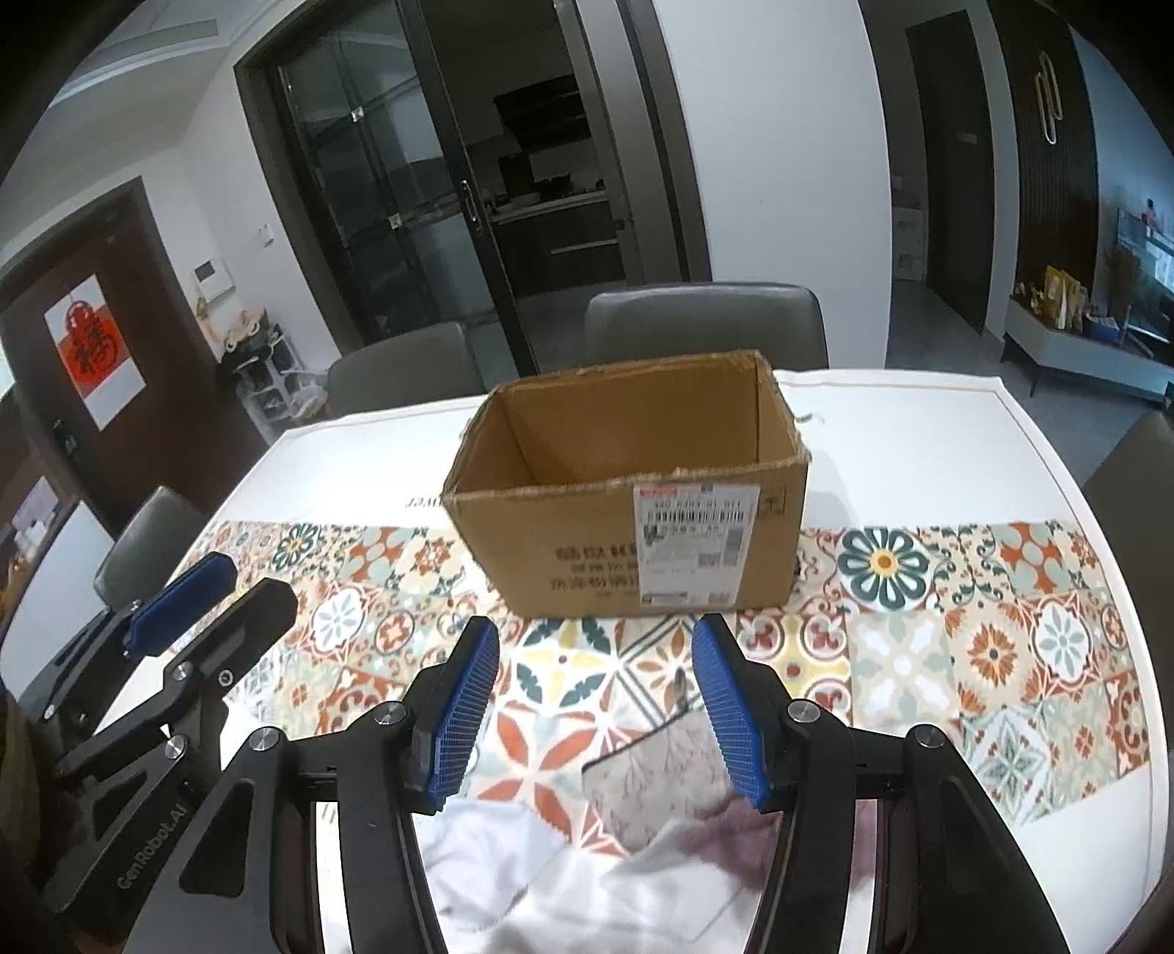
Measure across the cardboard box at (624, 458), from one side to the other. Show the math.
True span ≈ 20.2 cm
Edge pixels: (618, 364), (634, 614)
Span in the image = sqrt((634 - 618)^2 + (614 - 364)^2) = 251 px
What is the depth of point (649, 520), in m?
0.272
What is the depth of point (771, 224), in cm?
104.5
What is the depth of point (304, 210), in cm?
127.3
